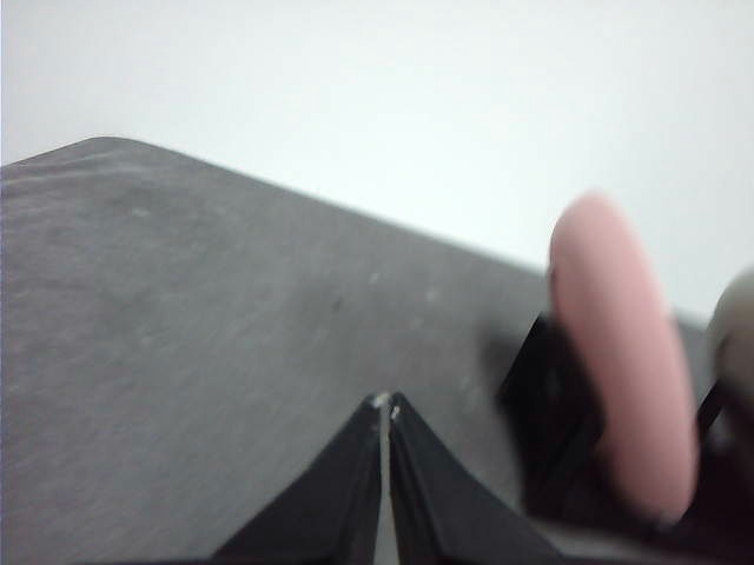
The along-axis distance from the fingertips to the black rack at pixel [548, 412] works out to one hundred ninety-six millimetres.
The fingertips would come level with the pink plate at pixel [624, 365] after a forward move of one hundred thirty-six millimetres.
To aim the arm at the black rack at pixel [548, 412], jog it one hundred six millimetres to the right and one hundred thirty-three millimetres down.
